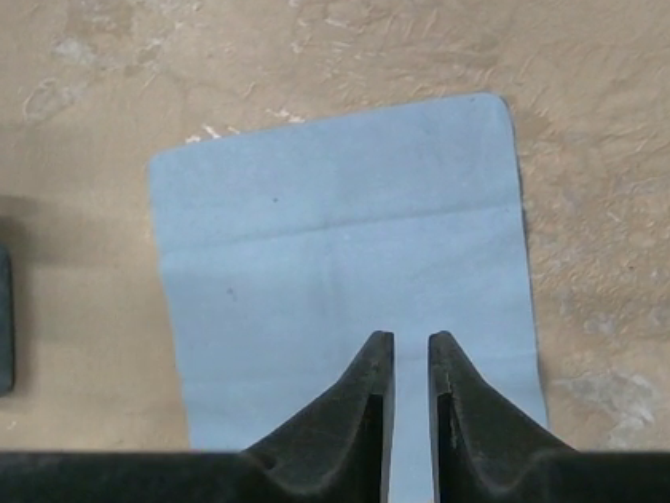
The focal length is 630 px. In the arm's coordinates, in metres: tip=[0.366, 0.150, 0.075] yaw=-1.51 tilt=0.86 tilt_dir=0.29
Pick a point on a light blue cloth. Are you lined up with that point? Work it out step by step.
Light blue cloth: at (311, 237)
Spot straight below the gripper: (460, 314)
Error right in the image ≈ -0.053 m
Error up in the image ≈ 0.026 m
Image right, in the arm's axes = (cos(yaw), sin(yaw)) = (cos(-1.51), sin(-1.51)) = (0.061, -0.998)
Image up, in the arm's axes = (-sin(yaw), cos(yaw)) = (0.998, 0.061)
Move = error right × image right + error up × image up = -0.053 × (0.061, -0.998) + 0.026 × (0.998, 0.061) = (0.023, 0.054) m
New position = tip + move = (0.366, 0.150) + (0.023, 0.054) = (0.389, 0.204) m
Distance to move = √(0.023² + 0.054²) = 0.059 m
Lined up (within 0.02 m)? 0.059 ≥ 0.02, so no
